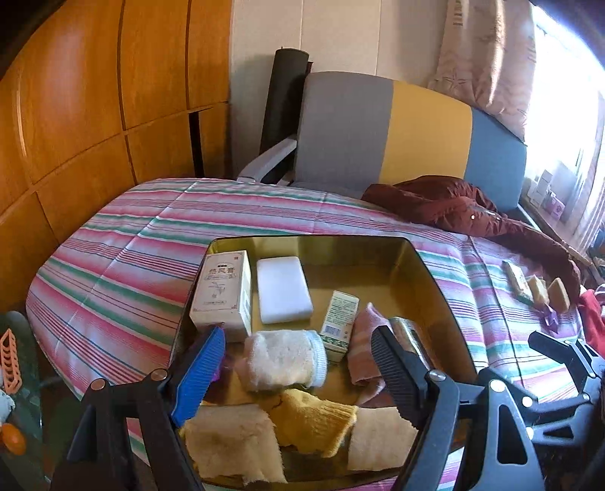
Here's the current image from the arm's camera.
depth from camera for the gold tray Somewhere near 33.0 centimeters.
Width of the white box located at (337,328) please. Close to 3.0 centimeters.
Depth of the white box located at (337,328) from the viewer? Approximately 22.3 centimeters.
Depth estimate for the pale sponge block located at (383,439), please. I'd say 13.3 centimeters.
